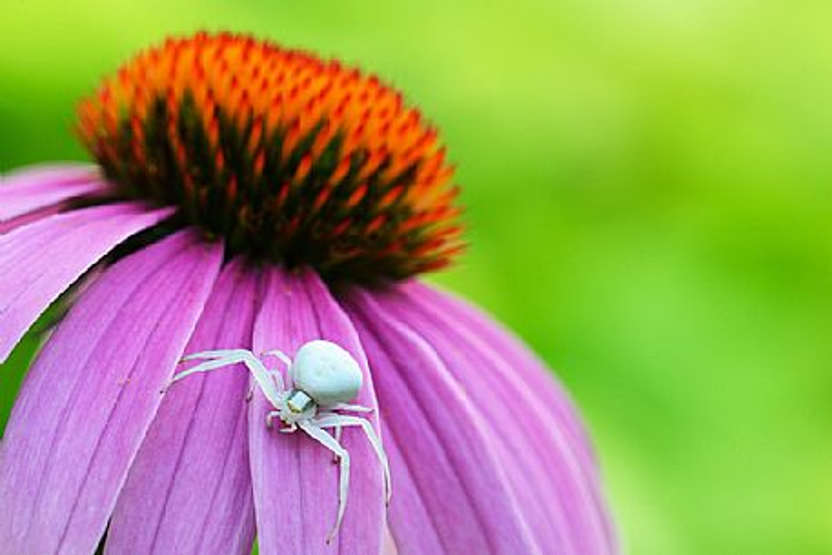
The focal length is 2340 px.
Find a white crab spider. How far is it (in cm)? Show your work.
Pixel: (308, 399)
Endpoints: (202, 352), (388, 464)
Apparent size = √((388 - 202)² + (464 - 352)²) = 217 px
True size ≈ 1.6 cm
Depth = focal length × true size / apparent size = 2340 × 1.6 / 217 = 17.3 cm
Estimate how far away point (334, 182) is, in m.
0.199
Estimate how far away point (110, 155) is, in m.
0.202
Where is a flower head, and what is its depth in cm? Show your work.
Pixel: (279, 157)
Endpoints: (93, 95), (457, 226)
Apparent size = √((457 - 93)² + (226 - 95)²) = 387 px
True size ≈ 3.3 cm
Depth = focal length × true size / apparent size = 2340 × 3.3 / 387 = 20.0 cm
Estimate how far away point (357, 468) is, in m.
0.173
